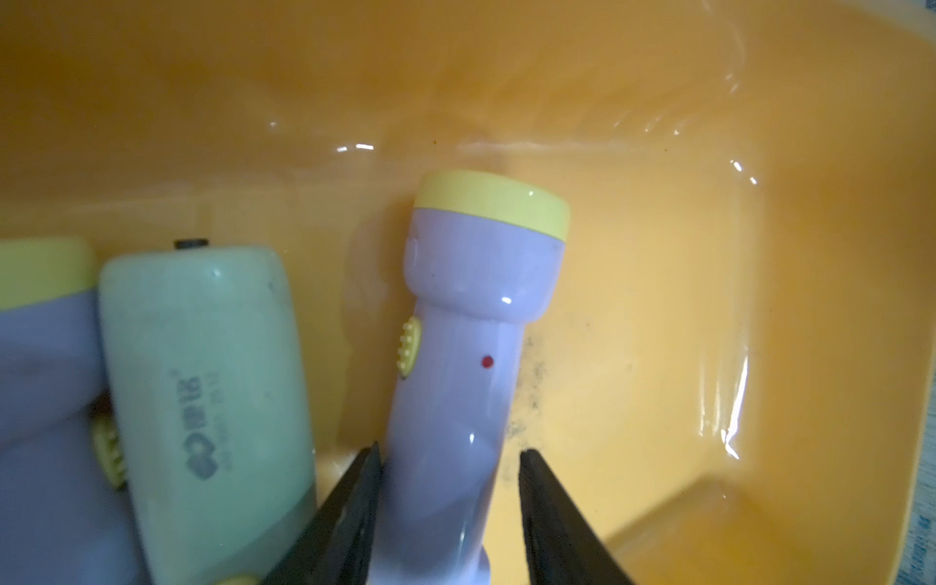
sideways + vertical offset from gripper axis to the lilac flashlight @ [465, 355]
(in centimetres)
Go 0.3 centimetres right and 3.3 centimetres up.
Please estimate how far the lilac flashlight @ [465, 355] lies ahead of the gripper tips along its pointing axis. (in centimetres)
Roughly 0.7 centimetres.
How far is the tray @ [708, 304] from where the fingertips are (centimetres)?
About 17.2 centimetres.
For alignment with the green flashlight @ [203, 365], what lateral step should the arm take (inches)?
About 1.9 inches left.
